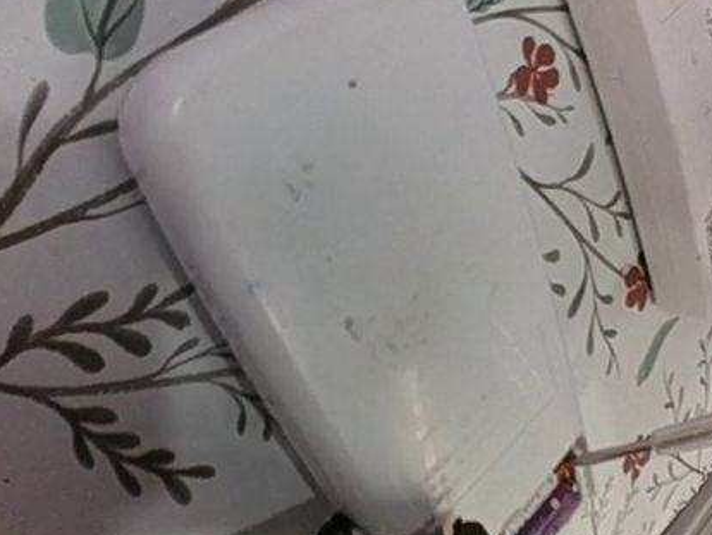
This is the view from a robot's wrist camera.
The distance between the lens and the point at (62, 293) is 7.3 cm.
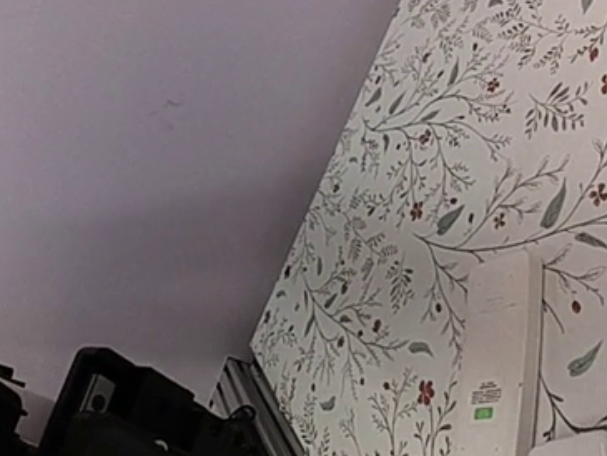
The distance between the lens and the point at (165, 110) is 67.0 cm.
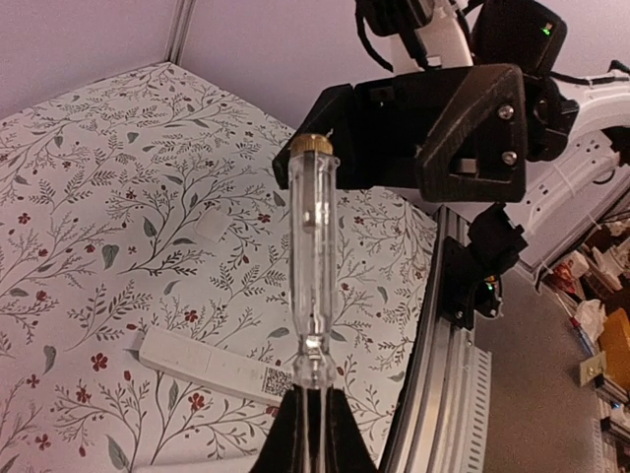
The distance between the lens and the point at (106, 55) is 52.0 cm.
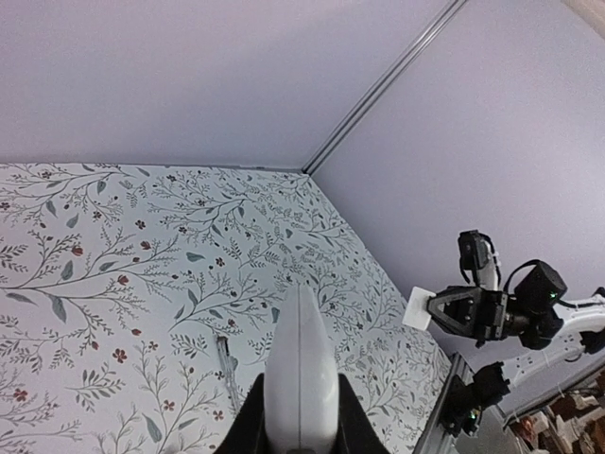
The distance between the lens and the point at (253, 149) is 77.2 cm.
